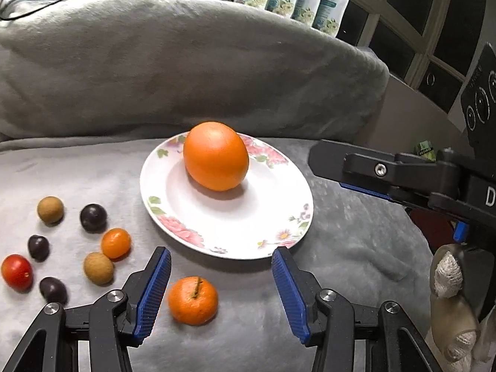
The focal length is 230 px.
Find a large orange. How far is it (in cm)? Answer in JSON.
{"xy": [216, 155], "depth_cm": 21.6}
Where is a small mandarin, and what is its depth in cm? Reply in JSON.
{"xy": [193, 300], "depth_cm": 14.6}
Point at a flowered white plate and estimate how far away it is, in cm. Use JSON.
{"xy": [226, 232], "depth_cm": 21.8}
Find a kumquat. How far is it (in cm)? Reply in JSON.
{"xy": [116, 243], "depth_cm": 17.3}
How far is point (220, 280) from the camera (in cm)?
18.7
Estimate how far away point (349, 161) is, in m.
0.09
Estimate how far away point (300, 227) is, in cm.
20.8
